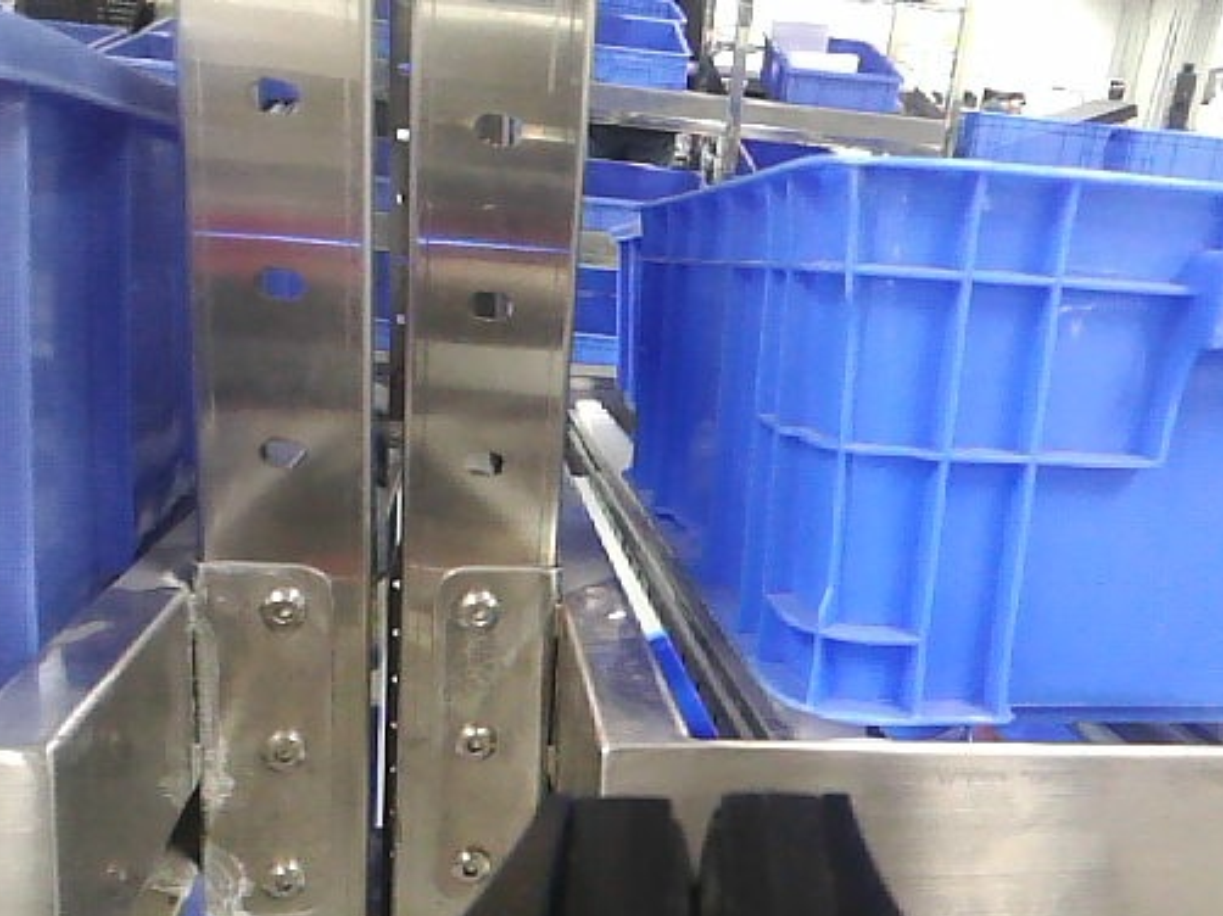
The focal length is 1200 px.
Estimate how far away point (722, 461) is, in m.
0.513
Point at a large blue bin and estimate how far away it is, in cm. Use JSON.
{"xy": [1068, 444], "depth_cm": 37.2}
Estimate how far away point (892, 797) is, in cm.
32.1
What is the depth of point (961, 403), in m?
0.366
